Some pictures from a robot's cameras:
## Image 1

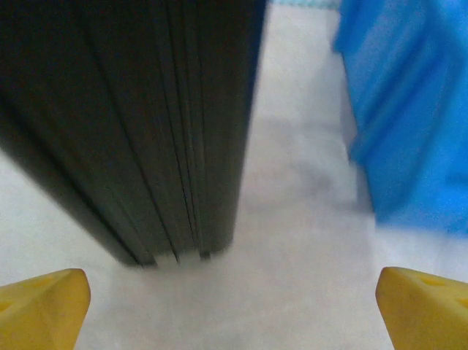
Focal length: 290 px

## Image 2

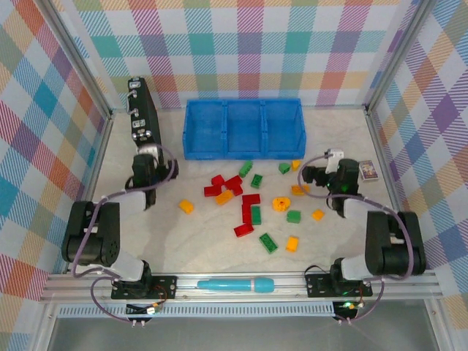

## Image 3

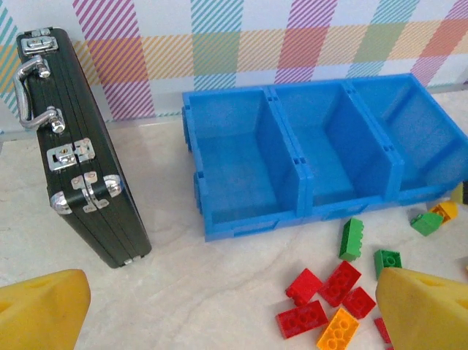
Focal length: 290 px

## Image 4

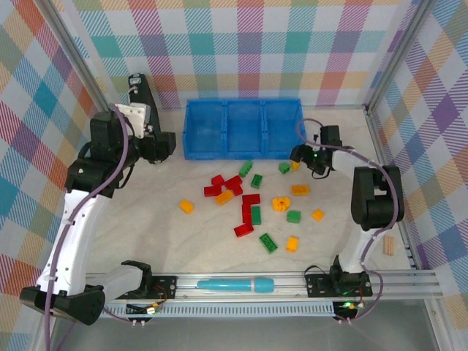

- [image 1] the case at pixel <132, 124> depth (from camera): 0.080 m
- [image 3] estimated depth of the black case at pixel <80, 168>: 0.268 m
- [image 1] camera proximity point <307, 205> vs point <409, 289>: Point <409, 289>
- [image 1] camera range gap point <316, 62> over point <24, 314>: 0.215 m
